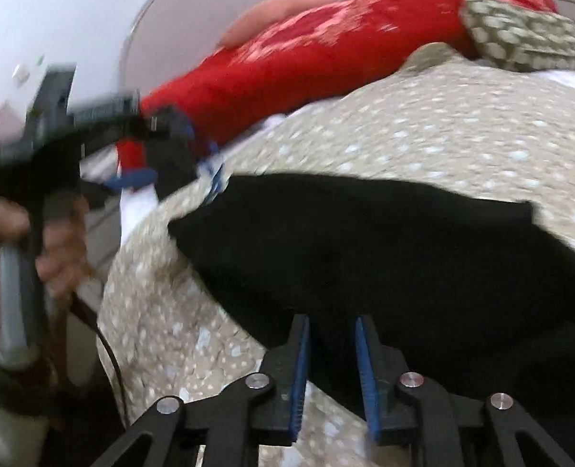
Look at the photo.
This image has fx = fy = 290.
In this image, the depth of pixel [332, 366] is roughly 14.9 cm.
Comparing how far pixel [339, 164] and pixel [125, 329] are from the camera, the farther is pixel [339, 164].
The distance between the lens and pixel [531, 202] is 17.4 cm.
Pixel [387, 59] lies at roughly 47.1 cm from the camera.
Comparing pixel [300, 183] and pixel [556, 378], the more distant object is pixel [300, 183].
